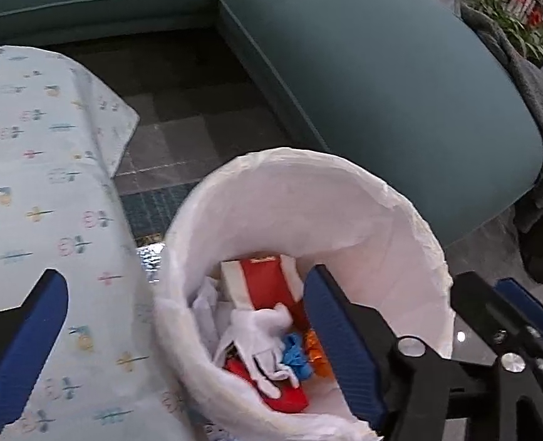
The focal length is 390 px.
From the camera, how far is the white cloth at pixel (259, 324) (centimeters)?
roughly 38.4 cm

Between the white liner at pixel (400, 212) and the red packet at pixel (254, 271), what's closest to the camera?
the white liner

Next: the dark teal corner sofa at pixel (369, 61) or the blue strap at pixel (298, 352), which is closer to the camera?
the blue strap

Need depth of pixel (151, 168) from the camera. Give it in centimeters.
roughly 84.6 cm

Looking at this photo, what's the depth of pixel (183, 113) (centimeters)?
roughly 96.3 cm

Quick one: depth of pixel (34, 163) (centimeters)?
roughly 28.0 cm

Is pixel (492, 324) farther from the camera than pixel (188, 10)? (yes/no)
no

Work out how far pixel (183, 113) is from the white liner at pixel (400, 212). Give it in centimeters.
roughly 75.2 cm

